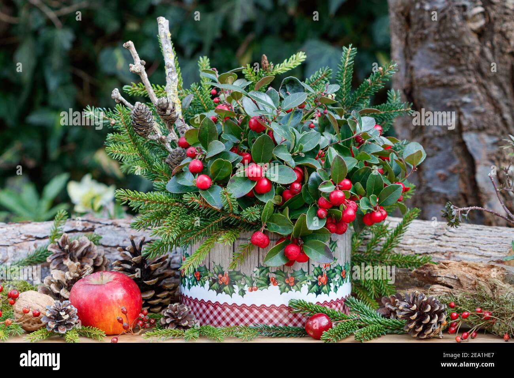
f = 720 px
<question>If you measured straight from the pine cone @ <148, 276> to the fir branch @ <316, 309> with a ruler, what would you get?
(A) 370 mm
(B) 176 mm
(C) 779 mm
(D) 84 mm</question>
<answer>B</answer>
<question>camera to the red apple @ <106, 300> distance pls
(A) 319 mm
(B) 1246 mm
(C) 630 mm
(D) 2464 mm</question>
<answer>C</answer>
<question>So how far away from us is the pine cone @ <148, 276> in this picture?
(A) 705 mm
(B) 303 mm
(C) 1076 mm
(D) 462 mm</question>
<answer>A</answer>
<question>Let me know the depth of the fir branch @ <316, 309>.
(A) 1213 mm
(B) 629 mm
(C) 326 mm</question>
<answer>B</answer>
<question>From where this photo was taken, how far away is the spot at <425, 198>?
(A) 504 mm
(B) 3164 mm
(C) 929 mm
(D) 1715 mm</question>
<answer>C</answer>
